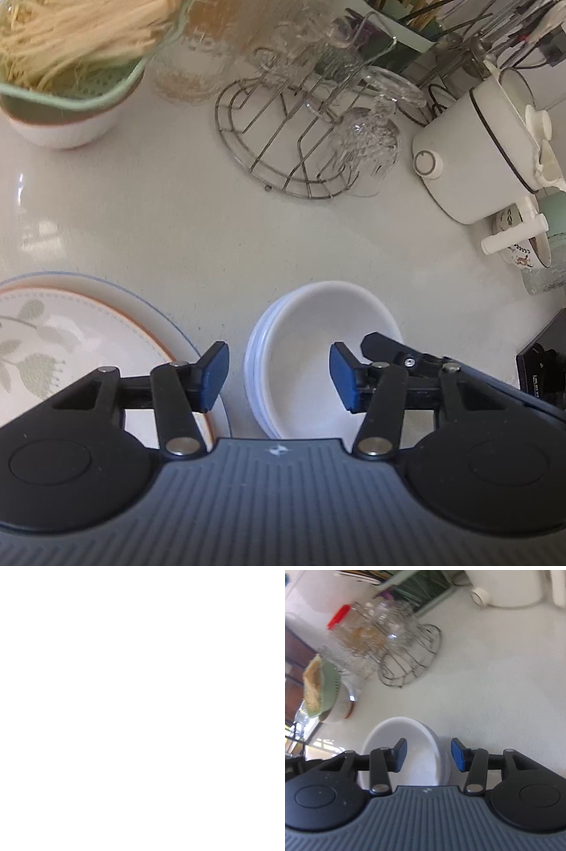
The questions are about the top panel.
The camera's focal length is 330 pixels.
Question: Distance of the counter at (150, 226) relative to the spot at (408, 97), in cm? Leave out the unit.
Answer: 23.3

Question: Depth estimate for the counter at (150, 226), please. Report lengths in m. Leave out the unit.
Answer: 0.231

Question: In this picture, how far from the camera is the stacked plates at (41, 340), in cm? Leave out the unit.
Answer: 14.9

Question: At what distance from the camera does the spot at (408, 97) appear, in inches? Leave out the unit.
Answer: 8.9

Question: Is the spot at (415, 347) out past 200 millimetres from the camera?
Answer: Yes

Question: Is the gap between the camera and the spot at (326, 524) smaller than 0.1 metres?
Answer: Yes

